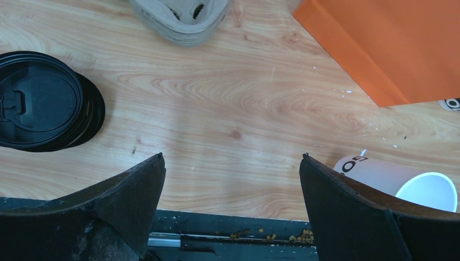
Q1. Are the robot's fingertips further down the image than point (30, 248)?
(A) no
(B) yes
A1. (A)

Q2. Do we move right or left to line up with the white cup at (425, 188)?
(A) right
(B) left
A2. (A)

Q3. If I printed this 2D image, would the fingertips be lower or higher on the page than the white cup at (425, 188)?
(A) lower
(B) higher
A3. (B)

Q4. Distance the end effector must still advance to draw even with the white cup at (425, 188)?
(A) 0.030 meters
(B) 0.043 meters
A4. (A)

